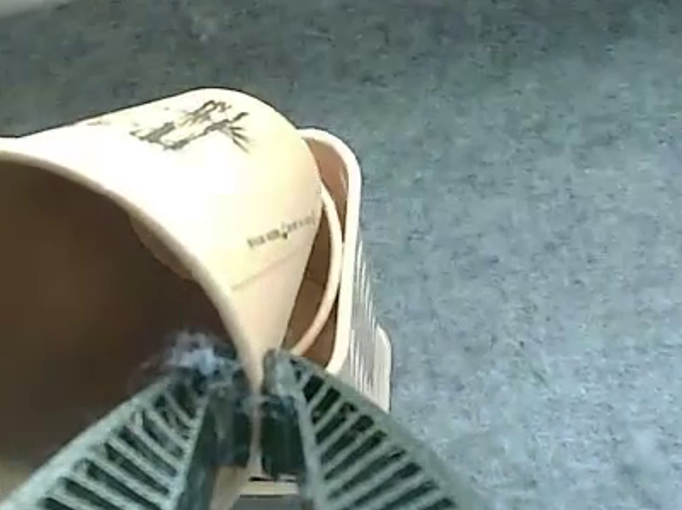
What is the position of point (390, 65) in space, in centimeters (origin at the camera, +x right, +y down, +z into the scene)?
(2.6, -10.1, 40.6)

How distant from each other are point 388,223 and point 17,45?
0.826ft

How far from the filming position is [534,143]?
1.237ft

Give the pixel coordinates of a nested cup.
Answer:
(323, 237)

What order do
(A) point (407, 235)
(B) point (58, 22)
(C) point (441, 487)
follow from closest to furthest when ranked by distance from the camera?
(C) point (441, 487), (A) point (407, 235), (B) point (58, 22)

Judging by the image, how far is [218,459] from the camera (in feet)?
0.371

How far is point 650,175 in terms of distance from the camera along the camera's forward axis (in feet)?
1.189

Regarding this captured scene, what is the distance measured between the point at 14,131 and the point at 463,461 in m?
0.294

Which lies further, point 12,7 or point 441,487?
point 12,7

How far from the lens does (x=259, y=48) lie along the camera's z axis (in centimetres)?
42.1

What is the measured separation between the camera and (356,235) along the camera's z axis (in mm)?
194

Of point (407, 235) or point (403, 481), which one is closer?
point (403, 481)

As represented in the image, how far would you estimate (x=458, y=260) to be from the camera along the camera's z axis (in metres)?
0.357

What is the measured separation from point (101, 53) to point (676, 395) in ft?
1.124

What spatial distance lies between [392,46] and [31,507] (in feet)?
1.175

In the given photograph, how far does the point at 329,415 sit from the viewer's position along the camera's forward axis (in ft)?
0.364

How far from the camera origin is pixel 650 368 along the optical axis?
32.8cm

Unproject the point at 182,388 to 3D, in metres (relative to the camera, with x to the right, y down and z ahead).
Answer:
(-0.024, 0.020, 0.116)
